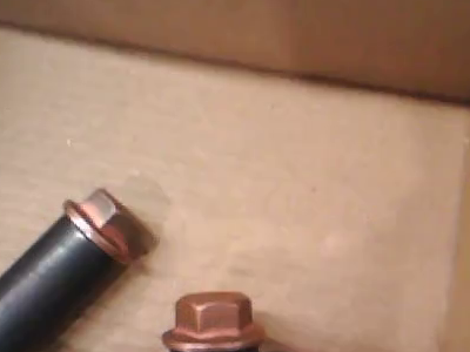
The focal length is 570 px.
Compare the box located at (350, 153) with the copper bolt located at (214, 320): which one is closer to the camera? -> the copper bolt
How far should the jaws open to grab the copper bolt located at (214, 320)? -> ~16 mm
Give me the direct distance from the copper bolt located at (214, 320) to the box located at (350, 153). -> ~61 mm
